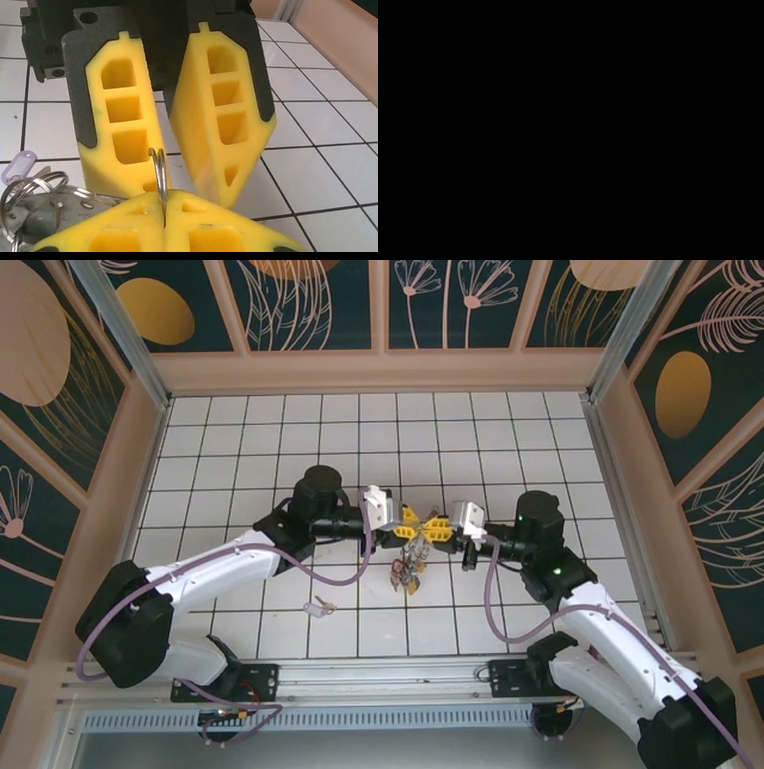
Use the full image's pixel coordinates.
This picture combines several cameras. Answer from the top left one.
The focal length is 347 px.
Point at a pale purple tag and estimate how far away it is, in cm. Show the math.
Position in the image: (19, 169)
Edge pixels: (5, 185), (32, 151)
Size in the image = √((32 − 5)² + (185 − 151)²) = 43 px
Physical size ≈ 4.8 cm
Depth = focal length × physical size ÷ size in the image = 347 × 4.8 ÷ 43 = 38.7 cm
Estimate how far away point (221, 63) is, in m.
0.126
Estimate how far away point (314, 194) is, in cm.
42.8
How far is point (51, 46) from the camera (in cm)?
14.2
